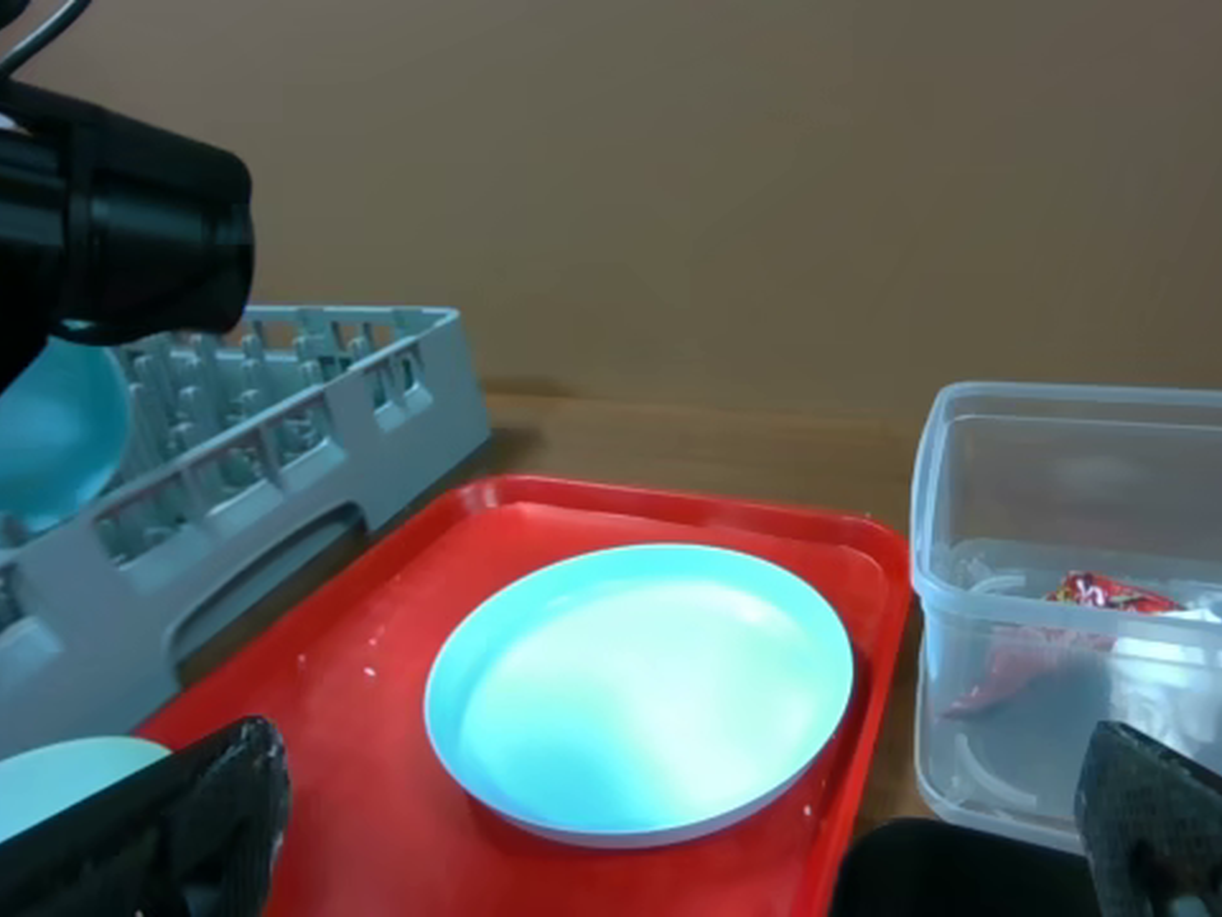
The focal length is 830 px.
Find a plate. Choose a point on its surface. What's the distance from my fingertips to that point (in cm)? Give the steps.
Where the fingertips would meet: pixel (680, 759), depth ~ 9.5 cm
Plate: pixel (642, 678), depth ~ 37.6 cm
Forward = object depth - fingertip depth = 37.6 - 9.5 = 28.1 cm
Right of the fingertips ~ -1.8 cm
Down from the fingertips ~ 6.6 cm
Distance = sqrt(forward**2 + right**2 + down**2) = sqrt(28.1**2 + (-1.8)**2 + 6.6**2) = 28.9 cm
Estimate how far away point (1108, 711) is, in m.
0.25
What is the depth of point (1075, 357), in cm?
55.7
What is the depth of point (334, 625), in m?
0.43
